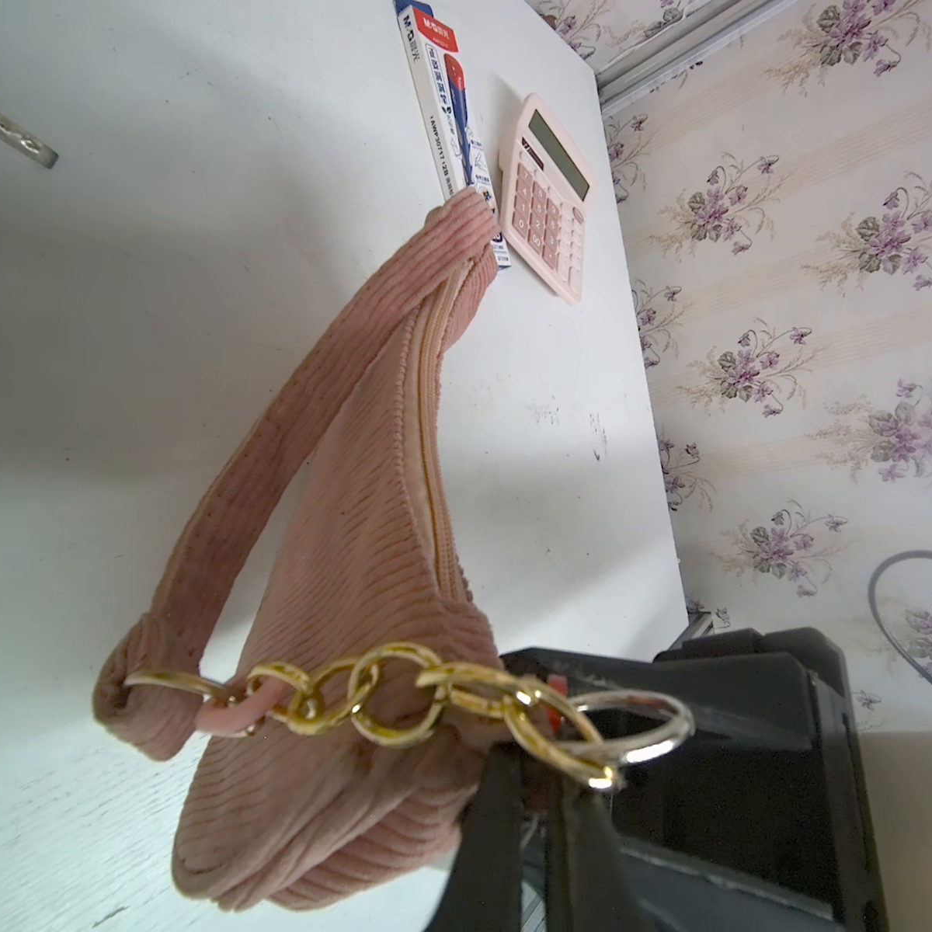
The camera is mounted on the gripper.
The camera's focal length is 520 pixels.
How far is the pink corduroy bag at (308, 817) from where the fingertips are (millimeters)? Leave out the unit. 51
